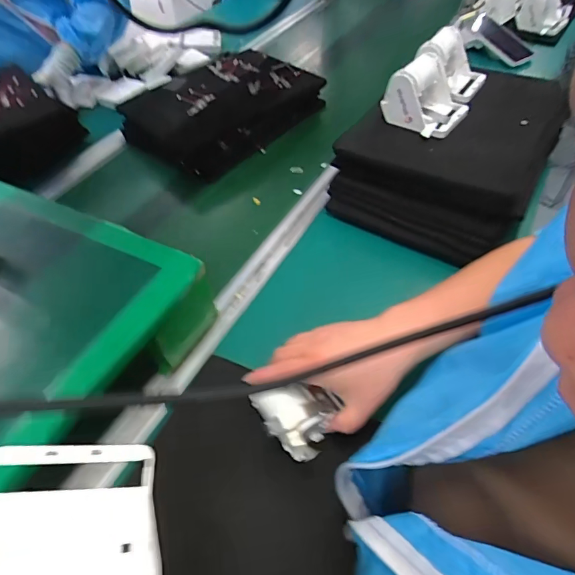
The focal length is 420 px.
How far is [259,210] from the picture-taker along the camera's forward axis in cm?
72.4

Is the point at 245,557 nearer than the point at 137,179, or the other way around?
the point at 245,557

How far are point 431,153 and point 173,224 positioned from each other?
0.424 metres

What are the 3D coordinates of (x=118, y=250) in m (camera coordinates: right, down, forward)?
(-0.193, -0.042, 0.477)

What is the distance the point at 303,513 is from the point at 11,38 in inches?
44.30

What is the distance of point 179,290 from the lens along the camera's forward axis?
17.60 inches

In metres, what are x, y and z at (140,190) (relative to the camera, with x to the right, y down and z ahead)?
(-0.252, -0.166, 0.716)

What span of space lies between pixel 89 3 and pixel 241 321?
2.691 ft

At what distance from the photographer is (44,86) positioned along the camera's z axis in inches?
33.38

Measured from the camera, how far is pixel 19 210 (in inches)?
20.19

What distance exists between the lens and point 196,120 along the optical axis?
2.514 feet

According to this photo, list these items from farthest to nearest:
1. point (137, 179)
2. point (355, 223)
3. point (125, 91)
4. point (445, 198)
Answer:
point (125, 91)
point (137, 179)
point (355, 223)
point (445, 198)

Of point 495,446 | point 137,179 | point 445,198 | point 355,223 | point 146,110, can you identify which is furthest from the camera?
point 146,110

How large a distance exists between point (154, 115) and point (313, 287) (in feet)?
1.633

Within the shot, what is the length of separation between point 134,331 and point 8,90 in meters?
0.632

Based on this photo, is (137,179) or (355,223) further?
(137,179)

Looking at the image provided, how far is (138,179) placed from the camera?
2.387 ft

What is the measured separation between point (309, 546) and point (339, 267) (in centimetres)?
35.0

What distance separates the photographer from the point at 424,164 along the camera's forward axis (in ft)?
1.847

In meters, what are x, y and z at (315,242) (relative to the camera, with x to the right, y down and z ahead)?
(0.042, -0.067, 0.619)

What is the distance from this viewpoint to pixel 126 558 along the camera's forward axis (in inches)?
9.56

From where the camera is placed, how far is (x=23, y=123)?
707 mm

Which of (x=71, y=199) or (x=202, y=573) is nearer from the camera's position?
(x=202, y=573)
